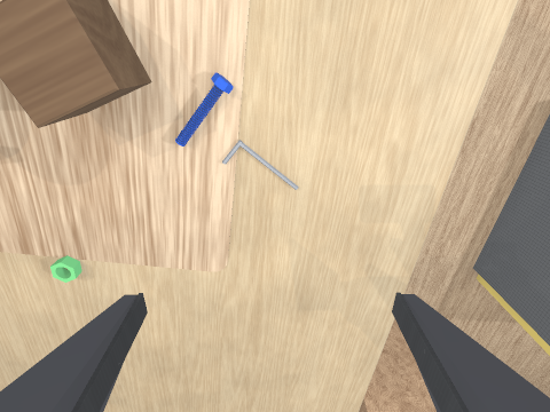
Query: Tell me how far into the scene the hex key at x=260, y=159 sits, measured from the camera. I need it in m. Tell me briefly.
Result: The hex key at x=260, y=159 has a depth from the camera of 0.219 metres.
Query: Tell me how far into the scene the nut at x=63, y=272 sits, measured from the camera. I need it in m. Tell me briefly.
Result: The nut at x=63, y=272 has a depth from the camera of 0.258 metres.
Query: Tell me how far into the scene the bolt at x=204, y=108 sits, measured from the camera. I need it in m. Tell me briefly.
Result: The bolt at x=204, y=108 has a depth from the camera of 0.195 metres.
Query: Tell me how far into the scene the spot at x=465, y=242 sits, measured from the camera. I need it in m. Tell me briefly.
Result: The spot at x=465, y=242 has a depth from the camera of 1.286 metres.
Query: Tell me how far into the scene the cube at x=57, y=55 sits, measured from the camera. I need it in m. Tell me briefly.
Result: The cube at x=57, y=55 has a depth from the camera of 0.141 metres.
